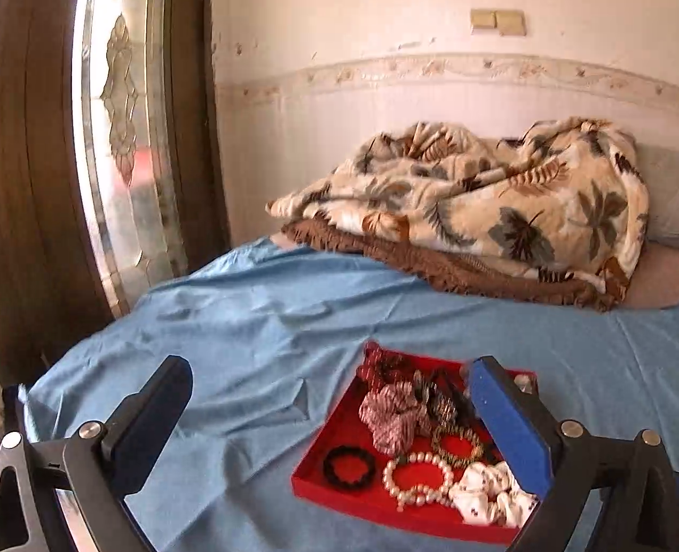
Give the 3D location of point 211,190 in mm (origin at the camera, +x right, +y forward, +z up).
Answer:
(-502, 1183, 333)

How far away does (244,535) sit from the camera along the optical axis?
0.693ft

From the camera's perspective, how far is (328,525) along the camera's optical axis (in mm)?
235

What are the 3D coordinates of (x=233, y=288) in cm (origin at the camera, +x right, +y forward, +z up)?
(-23.4, 70.1, -2.9)

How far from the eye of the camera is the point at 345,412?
36.5cm

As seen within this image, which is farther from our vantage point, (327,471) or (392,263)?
(392,263)

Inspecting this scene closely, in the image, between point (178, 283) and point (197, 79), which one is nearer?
point (178, 283)

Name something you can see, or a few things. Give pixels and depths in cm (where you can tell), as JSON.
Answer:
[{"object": "red checked scrunchie", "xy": [393, 412], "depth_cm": 33.1}, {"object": "pearl bracelet", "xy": [417, 479]}, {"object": "red tray", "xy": [334, 420], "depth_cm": 33.9}, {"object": "white spotted scrunchie", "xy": [487, 493], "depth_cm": 23.2}, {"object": "black hair tie", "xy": [348, 466]}, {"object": "leaf-patterned blanket", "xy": [495, 204], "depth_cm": 60.5}]

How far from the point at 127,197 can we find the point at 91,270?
260 millimetres

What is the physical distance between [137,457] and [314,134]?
1.142m

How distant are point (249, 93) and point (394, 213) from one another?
853 mm

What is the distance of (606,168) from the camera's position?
510 mm

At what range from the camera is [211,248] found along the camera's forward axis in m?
1.241

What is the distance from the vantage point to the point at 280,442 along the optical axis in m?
0.331

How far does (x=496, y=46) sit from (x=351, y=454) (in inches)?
41.39

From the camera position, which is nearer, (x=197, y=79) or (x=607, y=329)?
(x=607, y=329)

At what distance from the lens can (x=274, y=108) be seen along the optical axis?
1093 millimetres

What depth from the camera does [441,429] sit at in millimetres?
332
